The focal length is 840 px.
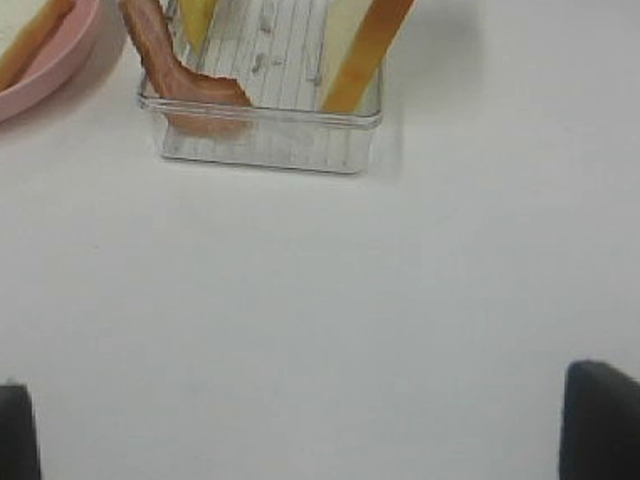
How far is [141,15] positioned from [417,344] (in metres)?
0.219

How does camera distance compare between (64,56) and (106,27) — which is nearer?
(64,56)

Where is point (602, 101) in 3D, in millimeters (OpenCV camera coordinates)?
(170, -84, 513)

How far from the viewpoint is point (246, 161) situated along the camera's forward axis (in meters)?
0.470

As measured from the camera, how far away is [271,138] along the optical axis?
1.488ft

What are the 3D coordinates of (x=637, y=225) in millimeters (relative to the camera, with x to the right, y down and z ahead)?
(168, -8, 454)

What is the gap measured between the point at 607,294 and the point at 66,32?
1.178 ft

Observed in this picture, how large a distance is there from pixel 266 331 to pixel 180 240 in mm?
72

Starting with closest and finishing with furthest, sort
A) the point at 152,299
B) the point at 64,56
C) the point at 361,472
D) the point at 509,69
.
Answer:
the point at 361,472, the point at 152,299, the point at 64,56, the point at 509,69

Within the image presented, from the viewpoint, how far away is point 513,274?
43.1cm

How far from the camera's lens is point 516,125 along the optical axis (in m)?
0.499

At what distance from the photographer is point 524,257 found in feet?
1.437

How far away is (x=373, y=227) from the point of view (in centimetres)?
44.7

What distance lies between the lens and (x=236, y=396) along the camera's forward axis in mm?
382

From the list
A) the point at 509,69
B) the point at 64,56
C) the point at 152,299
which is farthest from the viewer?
the point at 509,69

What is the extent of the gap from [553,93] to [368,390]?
23.7 centimetres

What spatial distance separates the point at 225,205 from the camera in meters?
0.453

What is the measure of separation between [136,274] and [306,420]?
11.6 centimetres

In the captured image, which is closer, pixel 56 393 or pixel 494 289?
pixel 56 393

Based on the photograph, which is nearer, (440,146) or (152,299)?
(152,299)

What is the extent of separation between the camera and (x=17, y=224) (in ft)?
1.440

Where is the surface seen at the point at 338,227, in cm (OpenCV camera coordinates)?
(1.0, -0.7, 44.6)

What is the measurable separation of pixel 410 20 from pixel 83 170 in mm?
238
